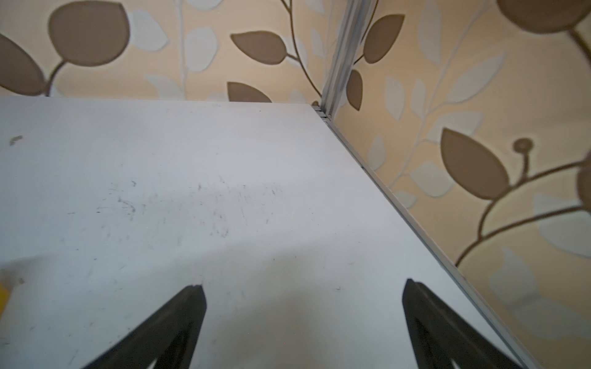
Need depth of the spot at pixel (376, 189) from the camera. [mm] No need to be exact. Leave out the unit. 341
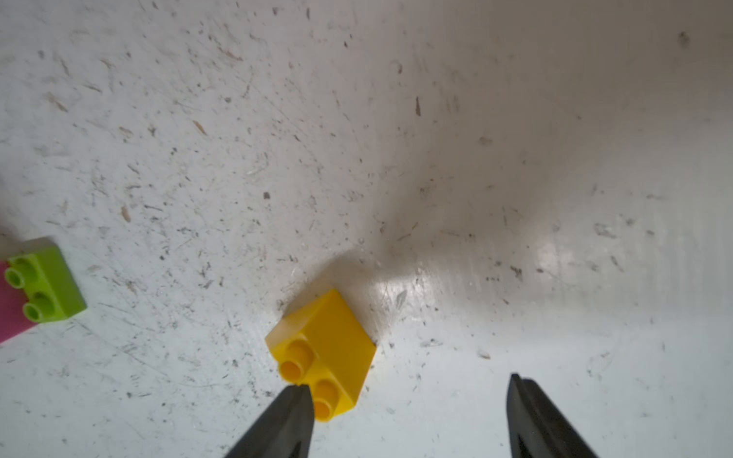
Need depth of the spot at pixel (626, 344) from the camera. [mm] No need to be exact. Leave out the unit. 115
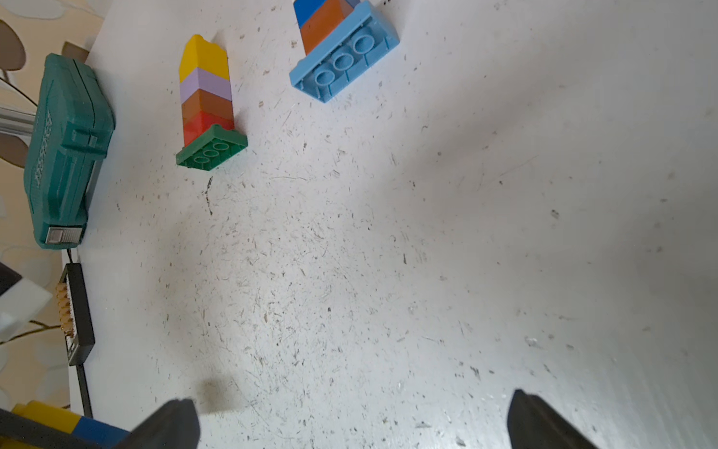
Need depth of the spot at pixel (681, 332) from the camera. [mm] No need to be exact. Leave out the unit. 126
